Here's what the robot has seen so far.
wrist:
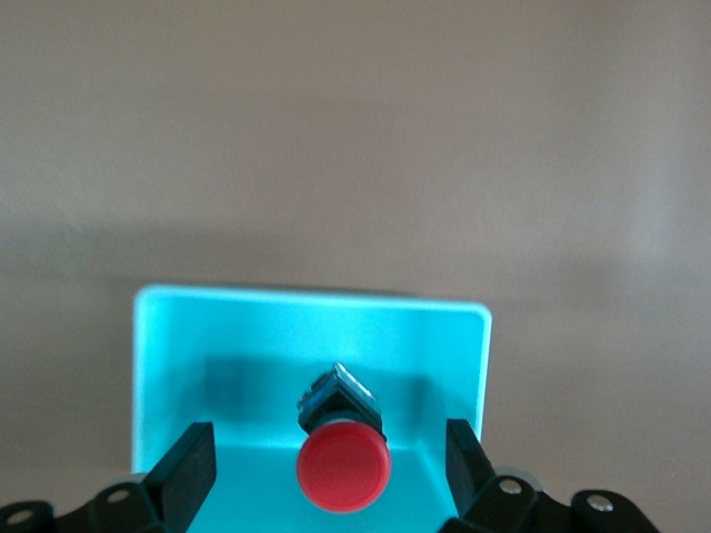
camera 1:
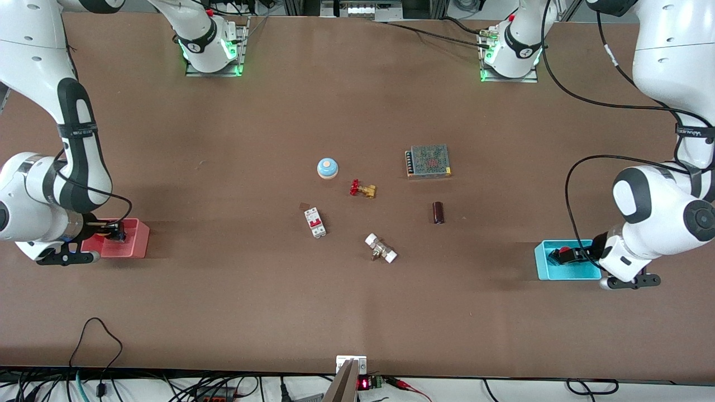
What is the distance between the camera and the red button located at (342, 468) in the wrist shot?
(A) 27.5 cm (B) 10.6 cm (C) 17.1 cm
(C)

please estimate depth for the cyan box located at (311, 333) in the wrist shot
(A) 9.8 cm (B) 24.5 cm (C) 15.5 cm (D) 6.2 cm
(B)

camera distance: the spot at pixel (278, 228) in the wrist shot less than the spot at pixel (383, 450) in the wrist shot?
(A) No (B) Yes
(A)

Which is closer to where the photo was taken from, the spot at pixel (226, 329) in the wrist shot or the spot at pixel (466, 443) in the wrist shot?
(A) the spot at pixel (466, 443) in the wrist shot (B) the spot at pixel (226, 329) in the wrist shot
(A)

